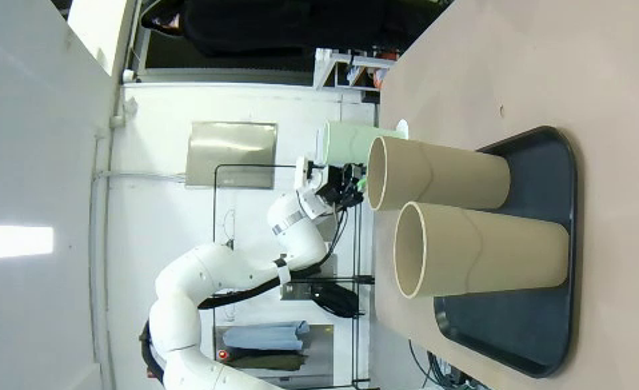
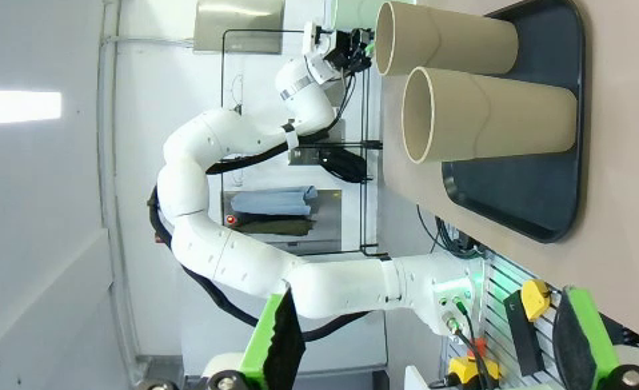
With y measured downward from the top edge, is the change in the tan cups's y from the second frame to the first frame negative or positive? positive
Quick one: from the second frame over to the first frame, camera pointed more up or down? up
